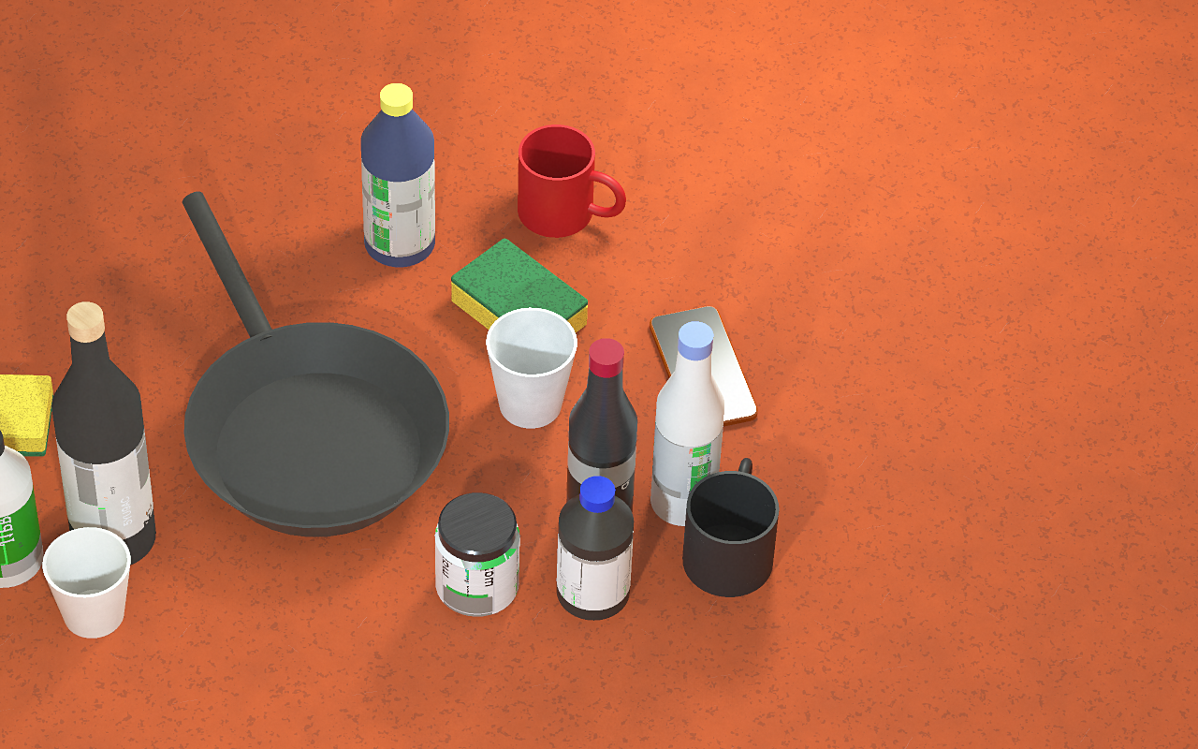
the sponge @ (514, 287) distance from viewpoint: 3.3 m
point (523, 506) z-depth: 3.1 m
point (433, 432) depth from viewpoint: 3.2 m
